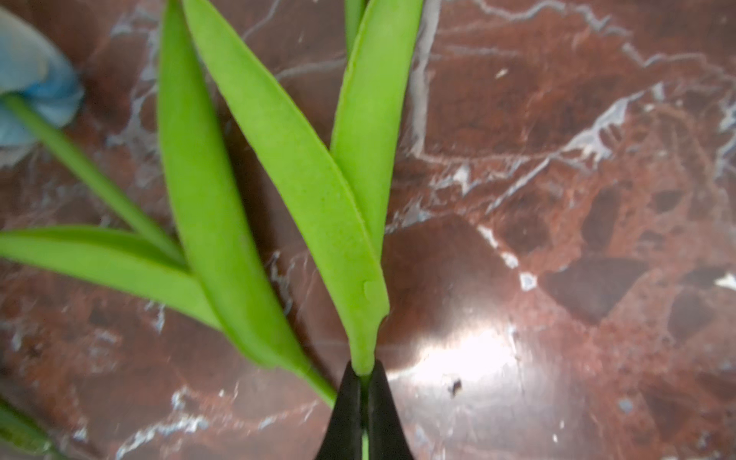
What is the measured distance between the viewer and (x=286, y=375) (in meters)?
0.104

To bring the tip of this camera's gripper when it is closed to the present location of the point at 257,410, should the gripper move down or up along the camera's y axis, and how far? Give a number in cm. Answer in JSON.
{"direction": "down", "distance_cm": 2.1}

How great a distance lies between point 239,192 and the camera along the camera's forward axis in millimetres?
90

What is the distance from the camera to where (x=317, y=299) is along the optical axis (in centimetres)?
9.6

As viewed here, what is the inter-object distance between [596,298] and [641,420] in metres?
0.050

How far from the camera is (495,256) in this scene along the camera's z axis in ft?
0.286

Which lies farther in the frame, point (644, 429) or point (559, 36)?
point (644, 429)

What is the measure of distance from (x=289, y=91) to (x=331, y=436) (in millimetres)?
92

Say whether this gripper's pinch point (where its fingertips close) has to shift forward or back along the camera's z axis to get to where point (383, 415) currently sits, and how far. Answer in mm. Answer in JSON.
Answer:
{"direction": "back", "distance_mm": 26}

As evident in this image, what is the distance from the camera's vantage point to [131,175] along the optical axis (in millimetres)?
93

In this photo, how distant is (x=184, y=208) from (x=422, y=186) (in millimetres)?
72

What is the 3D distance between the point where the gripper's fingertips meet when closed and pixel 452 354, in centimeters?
3.3

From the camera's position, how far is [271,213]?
0.091m

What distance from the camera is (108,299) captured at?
10.5 cm

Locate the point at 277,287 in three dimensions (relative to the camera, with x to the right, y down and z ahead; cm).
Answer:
(-3.3, 2.0, 9.6)

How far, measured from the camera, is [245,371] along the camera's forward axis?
105 millimetres

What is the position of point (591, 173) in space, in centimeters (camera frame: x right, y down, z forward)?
(7.0, -1.6, 8.0)

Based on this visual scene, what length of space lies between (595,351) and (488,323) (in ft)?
0.126

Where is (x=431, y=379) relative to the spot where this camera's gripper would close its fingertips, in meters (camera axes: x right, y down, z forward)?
(0.025, 0.003, 0.004)

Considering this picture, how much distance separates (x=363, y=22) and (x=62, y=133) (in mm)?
111

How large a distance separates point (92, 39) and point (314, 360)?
129 millimetres

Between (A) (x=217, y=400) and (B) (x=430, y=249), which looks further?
(A) (x=217, y=400)

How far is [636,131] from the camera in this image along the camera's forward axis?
0.251ft

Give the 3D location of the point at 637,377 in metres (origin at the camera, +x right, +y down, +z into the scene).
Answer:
(0.096, 0.049, 0.091)

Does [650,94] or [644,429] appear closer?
[650,94]
